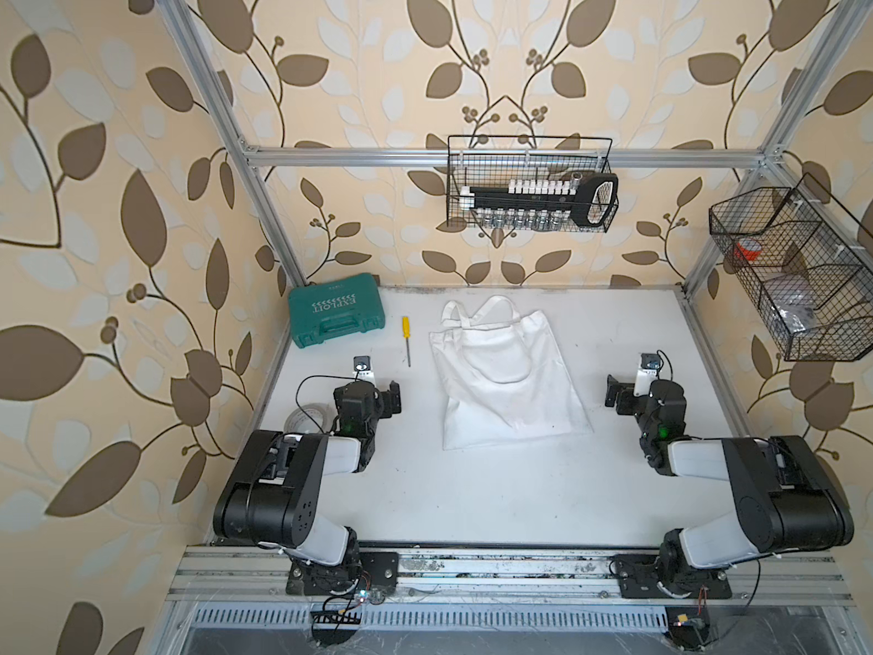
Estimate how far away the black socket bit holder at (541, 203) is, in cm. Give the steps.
Edge pixels: (539, 180), (543, 226)
Actual size ~ 10.2 cm
Apparent size = sqrt((543 - 539)**2 + (226 - 180)**2) = 46 px
Focal length ~ 410 px
Distance = focal length * actual size / apparent size = 410 * 10.2 / 46 = 90.9 cm
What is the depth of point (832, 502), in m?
0.453
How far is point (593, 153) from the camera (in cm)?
92.4
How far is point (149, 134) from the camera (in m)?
0.694
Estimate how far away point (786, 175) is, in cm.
87.5
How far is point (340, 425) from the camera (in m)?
0.743
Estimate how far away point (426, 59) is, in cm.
79.8
